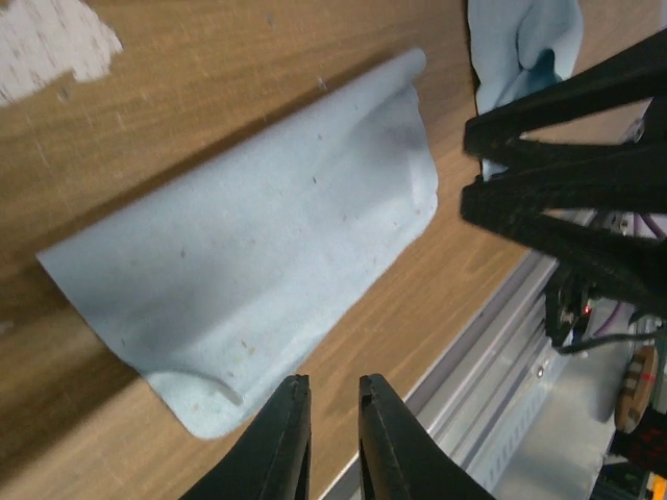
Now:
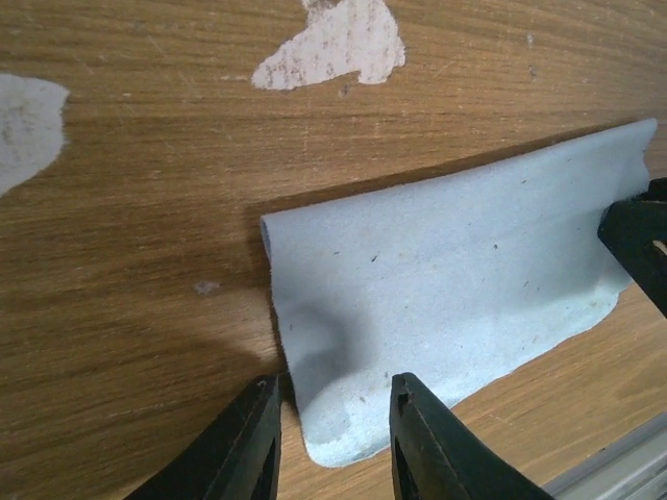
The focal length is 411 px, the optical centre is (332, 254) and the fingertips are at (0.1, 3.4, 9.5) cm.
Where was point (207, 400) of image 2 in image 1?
[56, 429]
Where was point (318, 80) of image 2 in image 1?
[26, 92]
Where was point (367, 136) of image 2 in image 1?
[113, 131]
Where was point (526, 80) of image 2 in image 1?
[266, 29]
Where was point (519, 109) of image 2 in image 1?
[270, 58]
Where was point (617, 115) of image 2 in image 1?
[372, 37]
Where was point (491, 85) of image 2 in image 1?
[230, 44]
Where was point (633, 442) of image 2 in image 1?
[502, 302]
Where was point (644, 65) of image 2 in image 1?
out of view
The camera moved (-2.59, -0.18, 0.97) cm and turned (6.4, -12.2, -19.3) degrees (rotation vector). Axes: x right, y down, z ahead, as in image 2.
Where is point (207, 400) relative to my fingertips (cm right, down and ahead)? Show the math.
Same point in image 1: (56, 429)
Lens distortion: small
With the camera's turn undone = (56, 429) rotated by (-6.4, 12.2, 19.3) degrees = (116, 379)
Disparity in x = 116 − 207 = -91 px
Pixels from centre = 116 − 332 = -216 px
Depth = (focal length × move right − pixels from centre × move ahead) / disparity = (411 × (-2.59) − (-216) × 0.97) / (-91) = (-1064.49 − (-209.52)) / (-91) = -854.97 / (-91) = 9.4 cm
Right of the camera = (x − centre x) × depth / focal length = (207 − 332) × 9.4 / 411 = -2.9 cm
Down from the camera = (y − centre y) × depth / focal length = (400 − 254) × 9.4 / 411 = 3.3 cm
From the fingertips = (right, down, depth) − fingertips = (-2.9, 3.3, 9.4) − (0.1, 3.4, 9.5) = (-3.0, -0.1, -0.1) cm
Is that point where the fingertips would close? maybe
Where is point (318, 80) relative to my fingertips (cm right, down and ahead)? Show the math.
Same point in image 1: (26, 92)
Lens distortion: small
With the camera's turn undone = (26, 92) rotated by (-6.4, 12.2, 19.3) degrees = (204, 92)
Disparity in x = 204 − 318 = -114 px
Pixels from centre = 204 − 332 = -128 px
Depth = (focal length × move right − pixels from centre × move ahead) / disparity = (411 × (-2.59) − (-128) × 0.97) / (-114) = (-1064.49 − (-124.16)) / (-114) = -940.33 / (-114) = 8.2 cm
Right of the camera = (x − centre x) × depth / focal length = (318 − 332) × 8.2 / 411 = -0.3 cm
Down from the camera = (y − centre y) × depth / focal length = (80 − 254) × 8.2 / 411 = -3.5 cm
From the fingertips = (right, down, depth) − fingertips = (-0.3, -3.5, 8.2) − (0.1, 3.4, 9.5) = (-0.4, -6.9, -1.3) cm
Is that point where the fingertips would close? no
